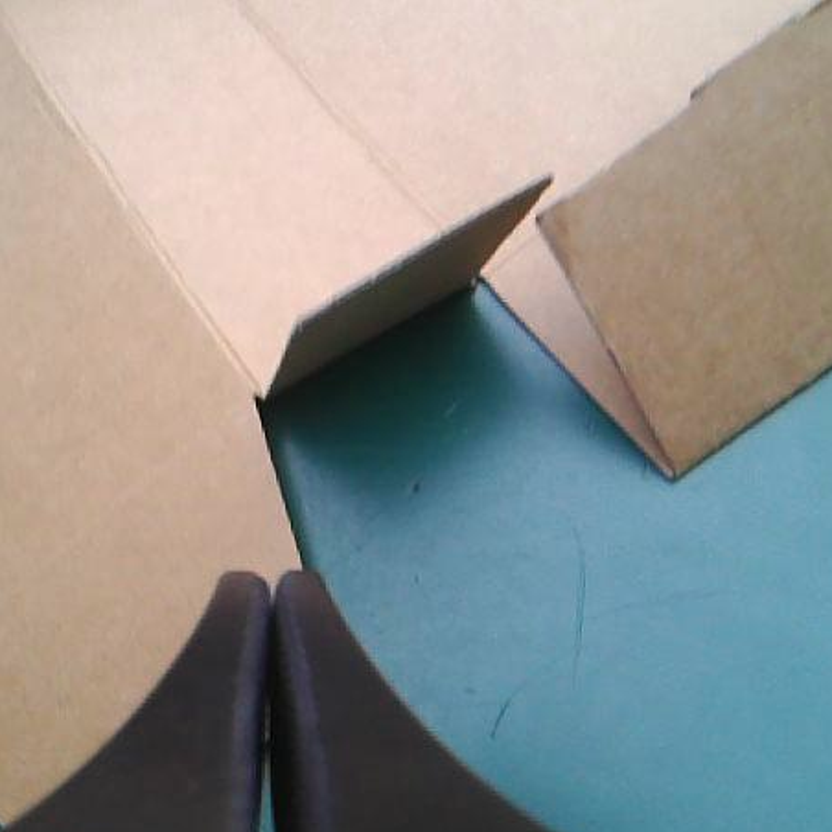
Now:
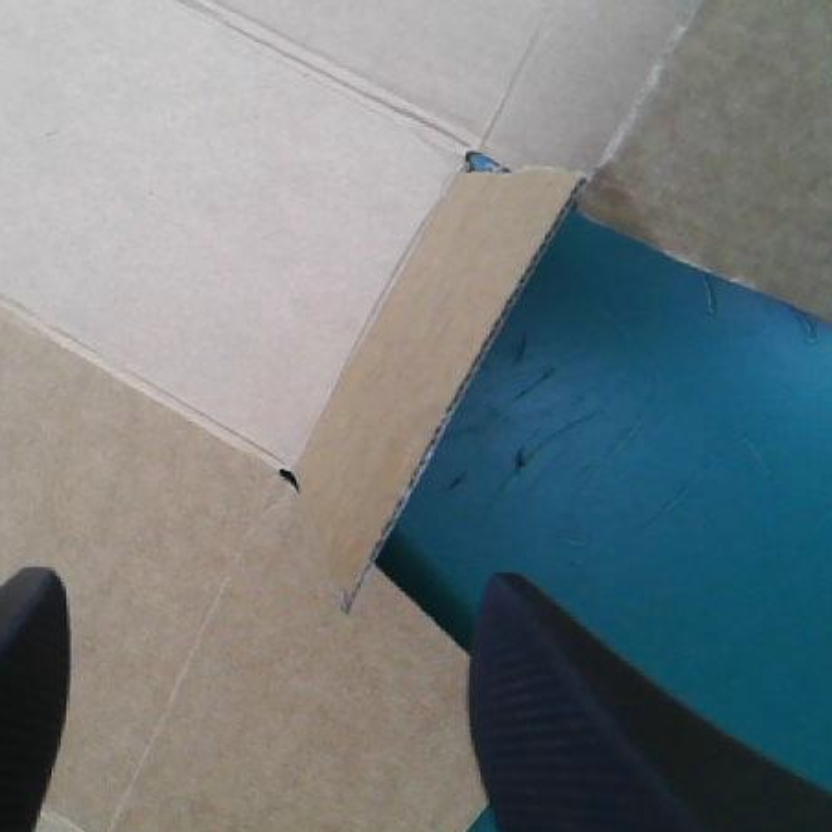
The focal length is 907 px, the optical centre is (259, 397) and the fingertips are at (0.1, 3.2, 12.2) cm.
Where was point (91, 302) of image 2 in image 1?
[195, 246]
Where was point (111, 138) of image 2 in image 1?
[268, 174]
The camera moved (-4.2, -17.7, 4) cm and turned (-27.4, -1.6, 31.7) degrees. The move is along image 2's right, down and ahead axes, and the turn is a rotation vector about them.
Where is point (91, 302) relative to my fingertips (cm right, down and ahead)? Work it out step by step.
Same point in image 1: (195, 246)
Lens distortion: small
Without the rotation = (195, 246) rotated by (27.4, 1.6, -31.7) degrees = (-10, -186)
Disparity in y = -186 - 302 = -488 px
Pixels from centre = -186 - 397 = -583 px
Depth = (focal length * move down - pixels from centre * move ahead) / disparity = (907 * (-17.7) - (-583) * 4) / (-488) = (-16053.9 - (-2332)) / (-488) = -13721.9 / (-488) = 28.1 cm
Right of the camera = (x - centre x) * depth / focal length = (91 - 259) * 28.1 / 907 = -5.2 cm
Down from the camera = (y - centre y) * depth / focal length = (302 - 397) * 28.1 / 907 = -2.9 cm
From the fingertips = (right, down, depth) - fingertips = (-5.2, -2.9, 28.1) - (0.1, 3.2, 12.2) = (-5.3, -6.1, 15.9) cm
Is that point where the fingertips would close? no
